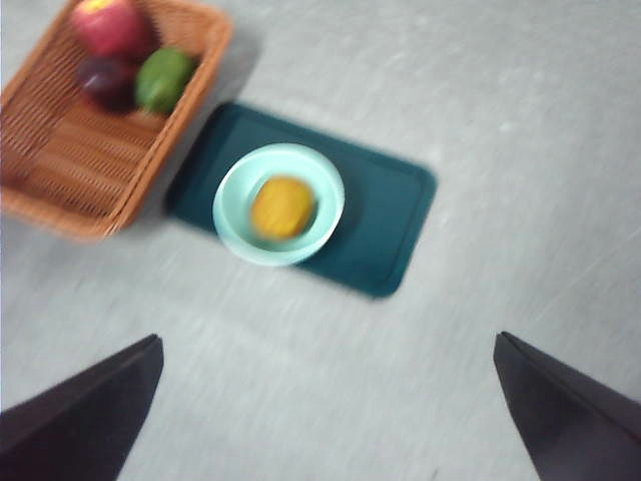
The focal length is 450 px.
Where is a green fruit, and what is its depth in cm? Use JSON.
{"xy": [162, 79], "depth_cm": 47.7}
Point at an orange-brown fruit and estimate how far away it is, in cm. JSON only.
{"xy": [281, 207], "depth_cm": 44.0}
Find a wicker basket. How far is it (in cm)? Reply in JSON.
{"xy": [60, 150], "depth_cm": 50.9}
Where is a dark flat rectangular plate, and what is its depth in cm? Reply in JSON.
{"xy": [386, 214], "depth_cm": 48.3}
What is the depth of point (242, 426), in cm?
42.1
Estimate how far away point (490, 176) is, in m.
0.499
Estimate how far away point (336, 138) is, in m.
0.515
